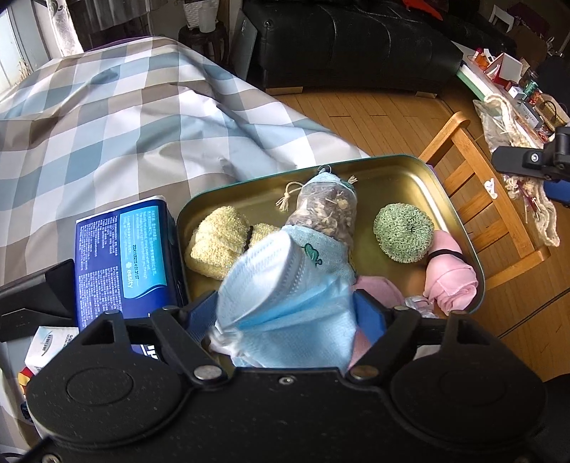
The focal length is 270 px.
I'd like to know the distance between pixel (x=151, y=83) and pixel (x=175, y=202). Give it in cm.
26.3

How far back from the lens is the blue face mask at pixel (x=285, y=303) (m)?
0.114

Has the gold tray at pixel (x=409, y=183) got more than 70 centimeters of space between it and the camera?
Nope

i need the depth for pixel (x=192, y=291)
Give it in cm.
22.3

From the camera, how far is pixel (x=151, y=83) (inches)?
14.2

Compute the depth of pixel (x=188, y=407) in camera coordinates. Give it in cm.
4.8

